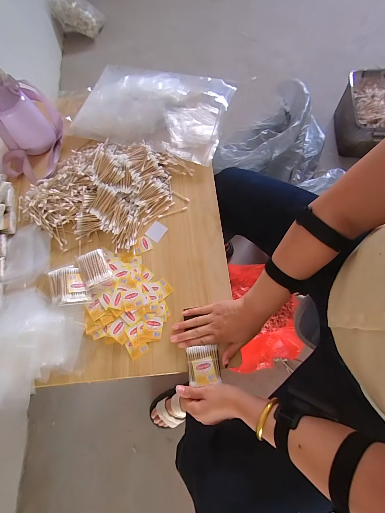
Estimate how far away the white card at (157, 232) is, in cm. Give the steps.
Opposite edges: (162, 224), (150, 239)
Actual size: about 4.5 cm
Size in pixels = sqrt((162 - 150)^2 + (239 - 224)^2) = 19 px
Focal length: about 230 px
Depth = focal length * actual size / size in pixels = 230 * 4.5 / 19 = 54.5 cm
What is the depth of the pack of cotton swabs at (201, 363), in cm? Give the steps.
Opposite edges: (201, 345), (205, 385)
Actual size: about 7.7 cm
Size in pixels = sqrt((205 - 201)^2 + (385 - 345)^2) = 40 px
Depth = focal length * actual size / size in pixels = 230 * 7.7 / 40 = 44.3 cm
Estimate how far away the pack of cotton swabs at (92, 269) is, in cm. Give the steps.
Opposite edges: (91, 251), (105, 285)
Actual size: about 8.0 cm
Size in pixels = sqrt((105 - 91)^2 + (285 - 251)^2) = 37 px
Depth = focal length * actual size / size in pixels = 230 * 8.0 / 37 = 49.7 cm
